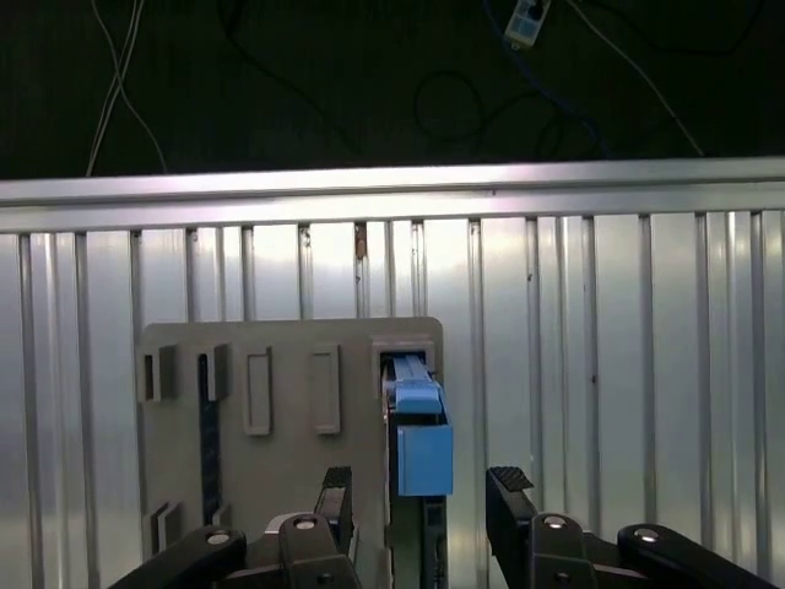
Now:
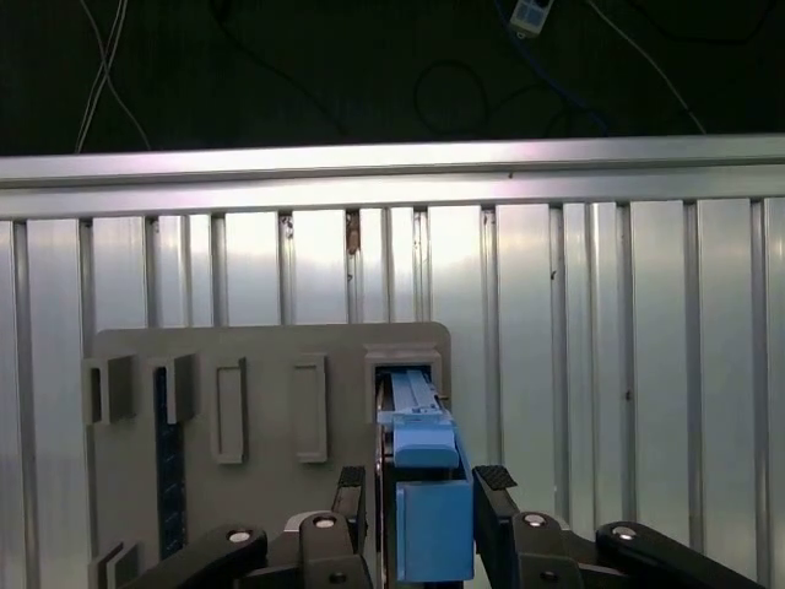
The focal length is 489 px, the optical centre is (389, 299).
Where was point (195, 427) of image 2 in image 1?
[229, 404]
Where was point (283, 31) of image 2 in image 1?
[289, 43]
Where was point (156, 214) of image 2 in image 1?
[195, 226]
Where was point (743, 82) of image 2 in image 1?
[728, 91]
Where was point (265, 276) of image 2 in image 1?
[287, 278]
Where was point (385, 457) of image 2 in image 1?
[390, 409]
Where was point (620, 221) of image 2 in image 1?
[585, 232]
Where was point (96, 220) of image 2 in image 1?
[144, 231]
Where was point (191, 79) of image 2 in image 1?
[201, 88]
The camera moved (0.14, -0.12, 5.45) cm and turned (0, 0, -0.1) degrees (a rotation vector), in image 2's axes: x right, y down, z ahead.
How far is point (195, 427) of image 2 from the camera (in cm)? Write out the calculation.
In image 1: (229, 404)
Lens distortion: small
Corrected for the turn = (229, 404) rotated by (0, 0, 0.1) degrees = (229, 404)
Shift in x = 229 - 195 = 34 px
Pixels from centre = 229 - 389 = -160 px
Depth = (focal length * move right - pixels from centre * move ahead) / shift = (489 * 0.14 - (-160) * 5.45) / 34 = (68.46 - (-872)) / 34 = 940.46 / 34 = 27.7 cm
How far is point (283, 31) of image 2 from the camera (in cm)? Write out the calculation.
In image 1: (289, 43)
Lens distortion: small
Corrected for the turn = (289, 43) rotated by (0, 0, 0.1) degrees = (289, 43)
Shift in y = 43 - 31 = 12 px
Pixels from centre = 43 - 299 = -256 px
Depth = (focal length * move down - pixels from centre * move ahead) / shift = (489 * (-0.12) - (-256) * 5.45) / 12 = (-58.68 - (-1395.2)) / 12 = 1336.52 / 12 = 111.4 cm
